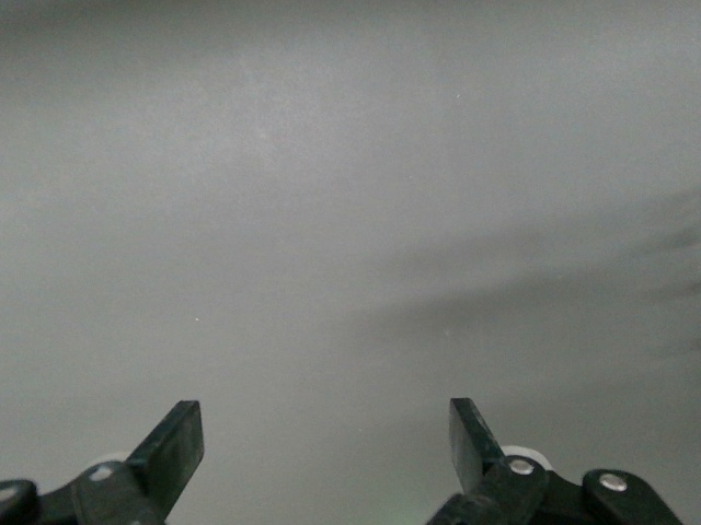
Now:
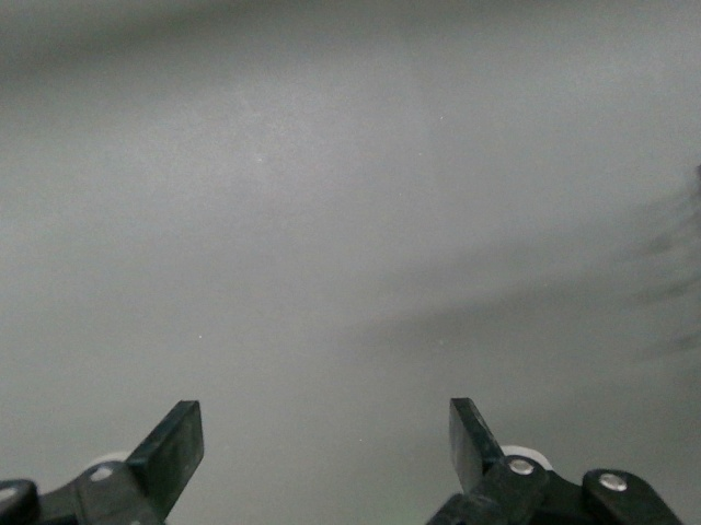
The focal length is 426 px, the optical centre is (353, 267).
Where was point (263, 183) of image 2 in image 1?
[266, 160]
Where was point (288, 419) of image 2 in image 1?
[286, 406]
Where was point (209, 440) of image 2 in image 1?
[205, 424]
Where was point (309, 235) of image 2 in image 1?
[313, 217]
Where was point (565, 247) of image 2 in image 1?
[582, 238]
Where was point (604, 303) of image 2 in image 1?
[618, 298]
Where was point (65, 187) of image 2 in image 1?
[56, 158]
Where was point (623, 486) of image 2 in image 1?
on the gripper
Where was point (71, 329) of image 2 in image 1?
[64, 307]
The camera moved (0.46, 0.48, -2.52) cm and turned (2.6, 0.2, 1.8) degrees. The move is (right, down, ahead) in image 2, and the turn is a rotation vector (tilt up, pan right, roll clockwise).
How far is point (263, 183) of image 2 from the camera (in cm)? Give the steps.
Match in image 1: (266, 160)
Lens distortion: small
Corrected for the turn = (266, 160) rotated by (-2.6, -0.2, -1.8) degrees = (262, 183)
Disparity in x = 262 - 263 = -1 px, too small to triangulate
Estimated depth ≈ 53.8 cm
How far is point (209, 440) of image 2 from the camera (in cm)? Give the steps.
Match in image 1: (205, 424)
Lens distortion: small
Corrected for the turn = (205, 424) rotated by (-2.6, -0.2, -1.8) degrees = (206, 451)
Disparity in y = 451 - 440 = 11 px
Pixels from centre = 451 - 267 = 184 px
Depth = (focal length · move down - pixels from centre · move ahead) / disparity = (426 · 0.48 - 184 · (-2.52)) / 11 = (204.48 - (-463.68)) / 11 = 668.16 / 11 = 60.7 cm
